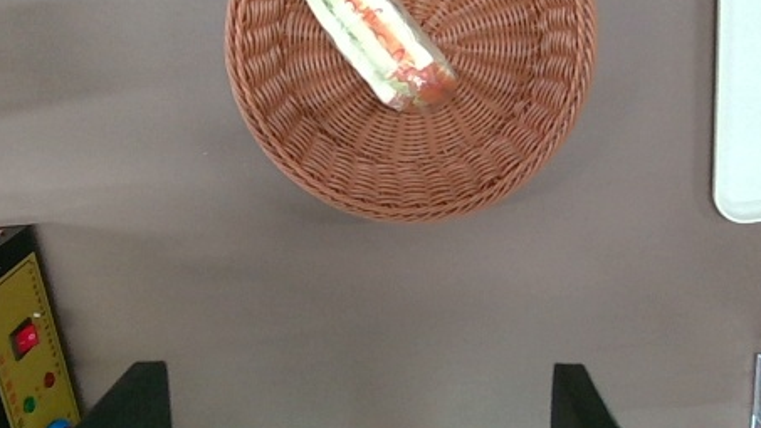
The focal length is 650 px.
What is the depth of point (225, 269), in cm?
62.1
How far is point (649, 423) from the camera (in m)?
0.690
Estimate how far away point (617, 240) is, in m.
0.628
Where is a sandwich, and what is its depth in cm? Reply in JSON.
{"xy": [378, 31], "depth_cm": 46.0}
